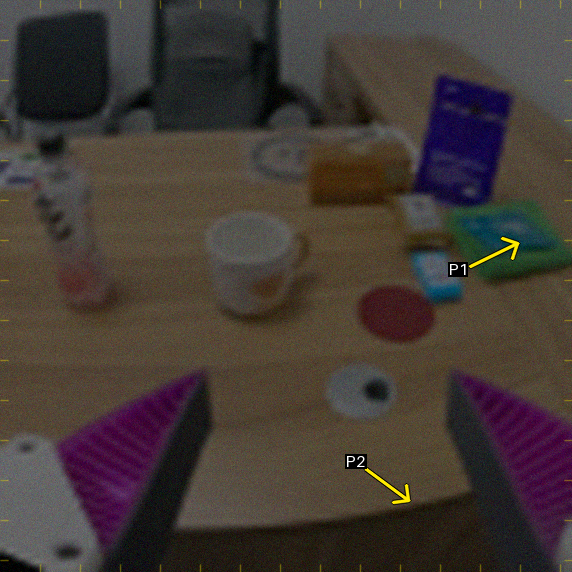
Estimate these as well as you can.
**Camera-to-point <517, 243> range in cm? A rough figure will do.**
62

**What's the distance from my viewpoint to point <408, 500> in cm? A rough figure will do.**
40

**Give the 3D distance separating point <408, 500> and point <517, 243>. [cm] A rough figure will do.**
39

